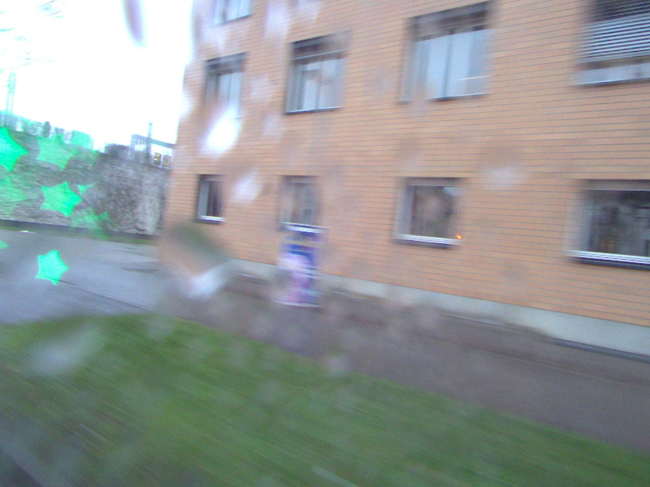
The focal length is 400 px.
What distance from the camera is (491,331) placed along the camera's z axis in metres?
7.75

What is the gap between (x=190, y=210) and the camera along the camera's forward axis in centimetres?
1389

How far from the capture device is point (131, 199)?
32.2m

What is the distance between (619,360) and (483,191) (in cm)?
393

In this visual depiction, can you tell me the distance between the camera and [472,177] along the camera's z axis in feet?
28.7

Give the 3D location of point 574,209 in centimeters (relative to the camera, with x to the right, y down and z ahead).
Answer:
(484, -63, 762)

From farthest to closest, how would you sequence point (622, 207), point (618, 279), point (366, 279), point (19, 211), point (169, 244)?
point (19, 211)
point (169, 244)
point (622, 207)
point (366, 279)
point (618, 279)

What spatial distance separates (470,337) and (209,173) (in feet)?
32.4

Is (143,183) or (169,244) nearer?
(169,244)

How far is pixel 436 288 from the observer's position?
902 cm

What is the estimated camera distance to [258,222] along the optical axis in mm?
12112

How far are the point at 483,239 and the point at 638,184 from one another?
2.90 m

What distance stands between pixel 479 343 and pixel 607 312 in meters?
2.81

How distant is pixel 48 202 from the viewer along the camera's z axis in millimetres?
27428

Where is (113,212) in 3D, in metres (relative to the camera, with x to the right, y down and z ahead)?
(-16.02, -2.25, 31.10)

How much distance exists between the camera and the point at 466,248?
8690 millimetres

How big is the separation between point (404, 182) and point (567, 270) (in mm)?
4026

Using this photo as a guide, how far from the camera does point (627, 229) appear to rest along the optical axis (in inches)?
441

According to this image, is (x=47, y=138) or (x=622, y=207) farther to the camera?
(x=47, y=138)

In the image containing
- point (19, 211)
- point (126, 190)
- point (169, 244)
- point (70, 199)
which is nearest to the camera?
point (169, 244)

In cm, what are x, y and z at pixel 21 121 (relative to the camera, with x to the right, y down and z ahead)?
(-1929, -742, 2635)

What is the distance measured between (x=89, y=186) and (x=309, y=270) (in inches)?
1074

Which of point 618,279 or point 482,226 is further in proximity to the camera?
point 482,226
